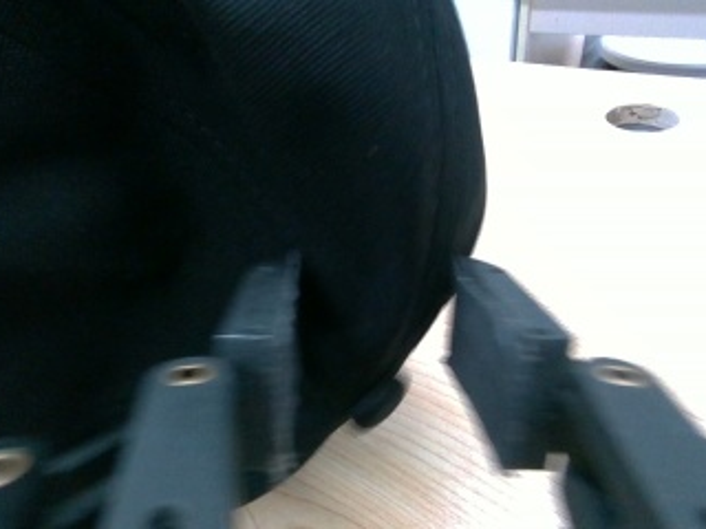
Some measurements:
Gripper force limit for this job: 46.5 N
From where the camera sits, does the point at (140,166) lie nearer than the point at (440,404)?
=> Yes
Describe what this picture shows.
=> A close-up from a gripper camera shows the gripper's blurry jaws at a large black fabric item on a pale wood-grain table with a round hole in it.
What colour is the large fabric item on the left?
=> The fabric item is black.
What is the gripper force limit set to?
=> The gripper force limit is 46.5 N.
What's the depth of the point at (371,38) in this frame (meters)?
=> 0.085 metres
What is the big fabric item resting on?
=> It is resting on a table with a wood-grain surface.
